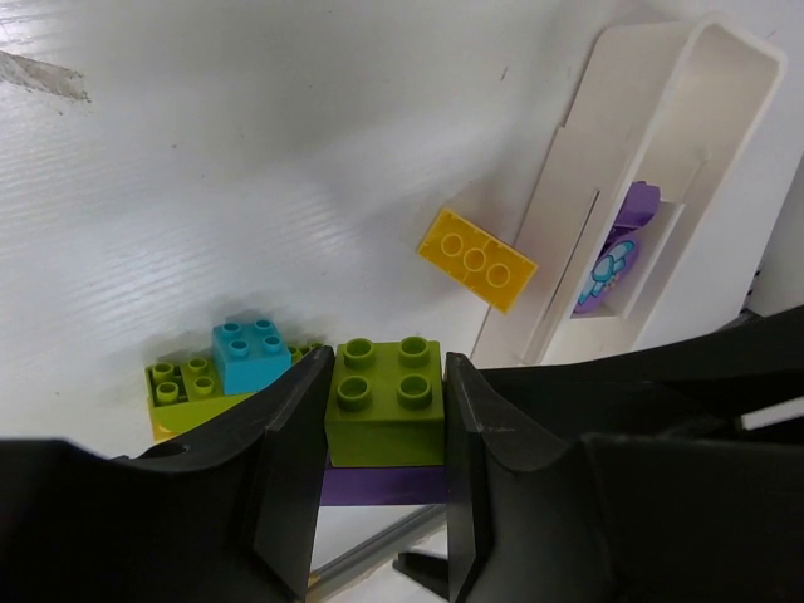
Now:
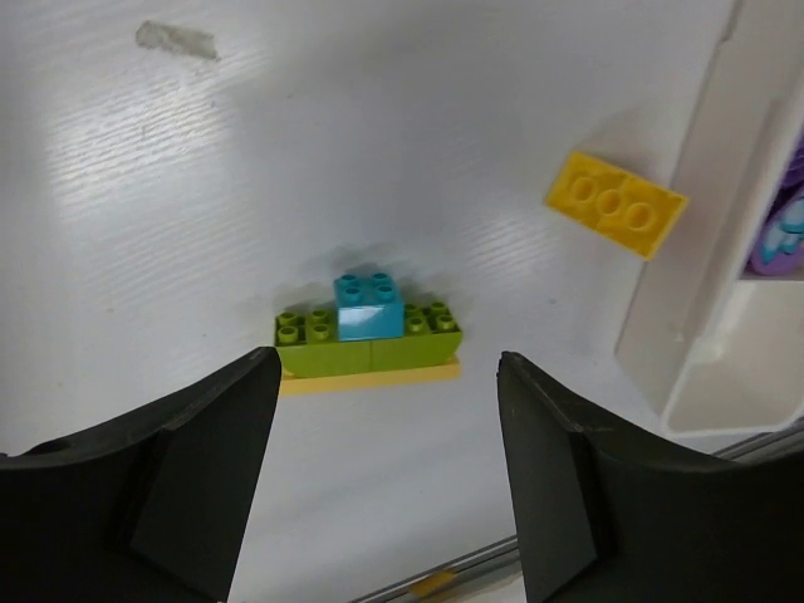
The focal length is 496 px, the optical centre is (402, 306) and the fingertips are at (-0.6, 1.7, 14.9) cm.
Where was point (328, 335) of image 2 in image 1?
[212, 389]
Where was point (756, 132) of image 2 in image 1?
[586, 212]
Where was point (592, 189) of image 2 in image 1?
[460, 245]
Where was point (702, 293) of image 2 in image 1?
[541, 330]
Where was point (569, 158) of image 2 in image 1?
[439, 214]
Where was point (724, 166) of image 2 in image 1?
[560, 233]
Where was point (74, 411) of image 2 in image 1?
out of view
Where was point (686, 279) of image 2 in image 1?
[526, 319]
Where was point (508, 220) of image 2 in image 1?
[382, 267]
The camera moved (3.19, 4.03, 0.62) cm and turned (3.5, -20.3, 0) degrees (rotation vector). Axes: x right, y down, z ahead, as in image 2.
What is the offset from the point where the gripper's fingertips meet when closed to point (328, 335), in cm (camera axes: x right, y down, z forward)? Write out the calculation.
Same point in image 1: (212, 389)
Lens distortion: small
With the camera's turn undone = (212, 389) rotated by (-3.5, 20.3, 0) degrees = (395, 414)
Shift in y = 414 - 335 = 79 px
Pixels from centre = 414 - 306 = 108 px
Depth = (focal length × move down - pixels from centre × move ahead) / shift = (496 × 4.03 - 108 × 0.62) / 79 = (1998.88 - 66.96) / 79 = 1931.92 / 79 = 24.5 cm
Right of the camera = (x - centre x) × depth / focal length = (328 - 402) × 24.5 / 496 = -3.7 cm
Down from the camera = (y - centre y) × depth / focal length = (335 - 306) × 24.5 / 496 = 1.4 cm
From the fingertips = (right, down, depth) - fingertips = (-3.7, 1.4, 24.5) - (-0.6, 1.7, 14.9) = (-3.1, -0.3, 9.6) cm
Between the fingers? no
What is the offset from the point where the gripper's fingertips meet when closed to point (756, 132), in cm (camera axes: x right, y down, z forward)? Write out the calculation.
Same point in image 1: (586, 212)
Lens distortion: small
With the camera's turn undone = (586, 212) rotated by (-3.5, 20.3, 0) degrees = (824, 225)
Shift in y = 225 - 132 = 93 px
Pixels from centre = 225 - 306 = -81 px
Depth = (focal length × move down - pixels from centre × move ahead) / shift = (496 × 4.03 - (-81) × 0.62) / 93 = (1998.88 - (-50.22)) / 93 = 2049.1 / 93 = 22.0 cm
Right of the camera ≈ 16.0 cm
Down from the camera ≈ -7.8 cm
From the fingertips = (right, down, depth) - fingertips = (16.0, -7.8, 22.0) - (-0.6, 1.7, 14.9) = (16.6, -9.5, 7.1) cm
Between the fingers? no
